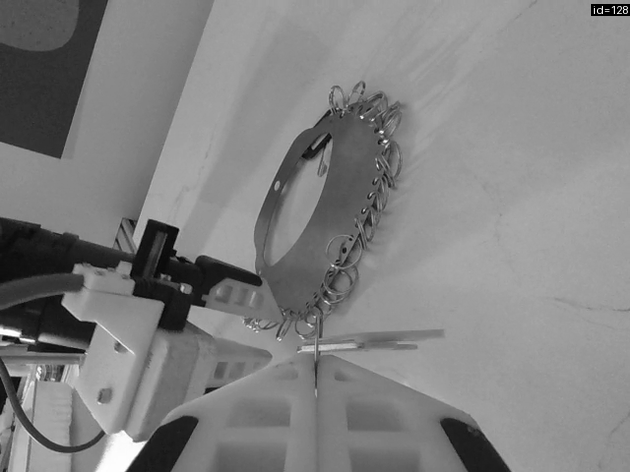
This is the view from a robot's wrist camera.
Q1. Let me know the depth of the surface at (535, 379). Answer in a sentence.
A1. From the lens, the surface at (535, 379) is about 6.2 in away.

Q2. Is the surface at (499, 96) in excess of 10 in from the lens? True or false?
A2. False

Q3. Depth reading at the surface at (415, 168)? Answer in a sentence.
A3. Relative to the camera, the surface at (415, 168) sits at a depth of 9.0 in.

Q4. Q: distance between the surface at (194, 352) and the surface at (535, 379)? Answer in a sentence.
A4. The estimated distance from the surface at (535, 379) to the surface at (194, 352) is 5.5 in.

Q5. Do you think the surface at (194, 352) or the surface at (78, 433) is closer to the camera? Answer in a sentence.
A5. Weighing the surface at (194, 352) against the surface at (78, 433) for camera distance, the nearer is the surface at (194, 352).

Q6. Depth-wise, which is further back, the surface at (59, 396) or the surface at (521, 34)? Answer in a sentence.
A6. Of the surface at (59, 396) and the surface at (521, 34), the one with the larger depth is the surface at (59, 396).

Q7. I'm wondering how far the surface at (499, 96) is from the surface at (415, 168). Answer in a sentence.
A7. The distance separating the surface at (415, 168) and the surface at (499, 96) is roughly 2.2 in.

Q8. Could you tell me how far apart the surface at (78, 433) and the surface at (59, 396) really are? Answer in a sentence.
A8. The direct distance between the surface at (78, 433) and the surface at (59, 396) works out to 3.9 in.

